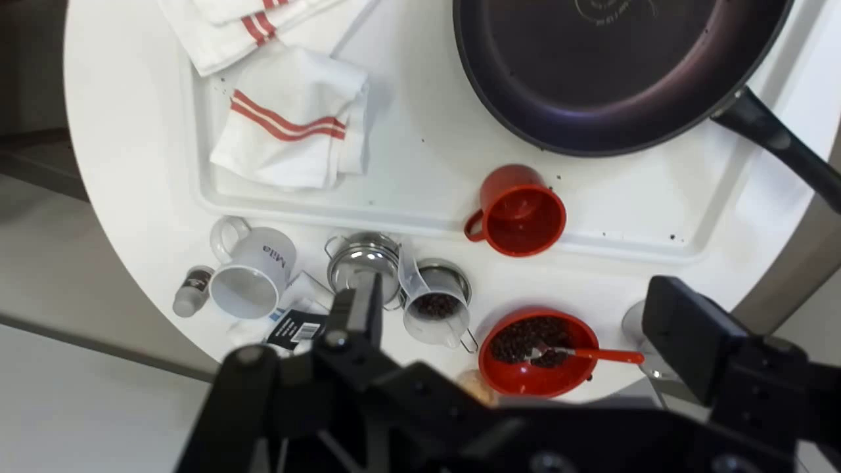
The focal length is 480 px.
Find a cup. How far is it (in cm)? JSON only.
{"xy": [521, 214], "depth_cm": 60.3}
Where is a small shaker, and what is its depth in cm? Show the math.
Location: (191, 296)
Endpoints: (180, 316), (207, 267)
Size in the image = √((207 - 180)² + (316 - 267)²) = 56 px
Physical size ≈ 7.4 cm
Depth = focal length · physical size / size in the image = 480 · 7.4 / 56 = 63.4 cm
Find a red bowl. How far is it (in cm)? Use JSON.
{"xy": [521, 380], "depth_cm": 71.2}
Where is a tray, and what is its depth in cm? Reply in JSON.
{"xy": [646, 199], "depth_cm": 59.4}
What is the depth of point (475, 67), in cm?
48.3
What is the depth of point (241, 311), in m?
0.59
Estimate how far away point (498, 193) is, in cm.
51.8
